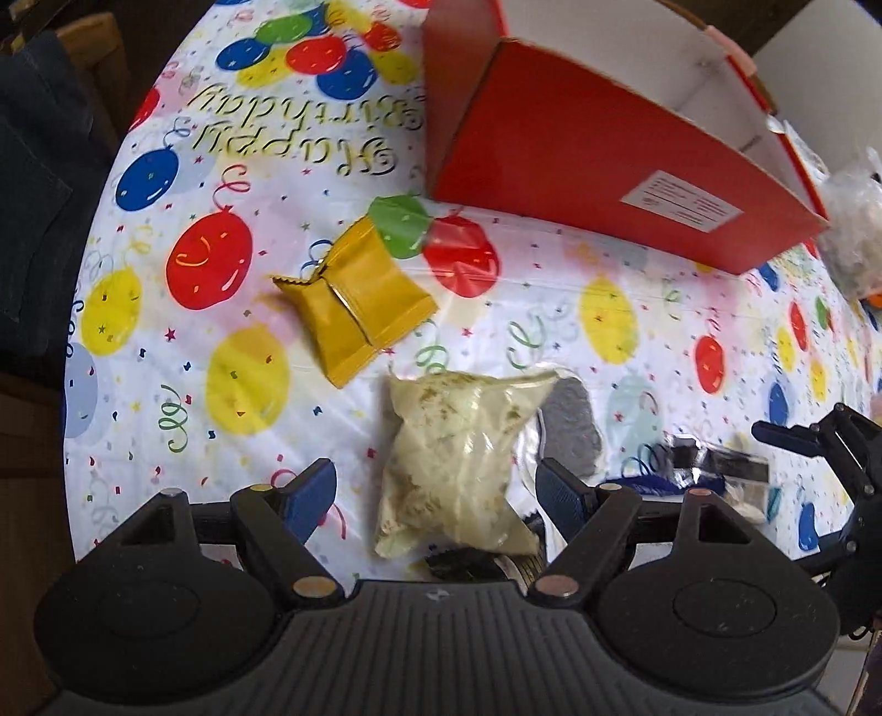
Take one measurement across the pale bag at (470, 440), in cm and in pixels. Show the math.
Physical size ≈ 6.3 cm
Opposite edges: (463, 546), (476, 374)
Apparent size = √((476 - 463)² + (546 - 374)²) = 172 px
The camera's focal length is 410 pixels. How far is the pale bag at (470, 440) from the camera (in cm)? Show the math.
Depth = focal length · physical size / apparent size = 410 · 6.3 / 172 = 15.0 cm
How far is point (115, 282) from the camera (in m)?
0.16
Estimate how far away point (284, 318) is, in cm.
17.6
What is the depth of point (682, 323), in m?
0.24
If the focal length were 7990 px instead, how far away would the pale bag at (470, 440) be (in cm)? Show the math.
Depth = focal length · physical size / apparent size = 7990 · 6.3 / 172 = 292.7 cm
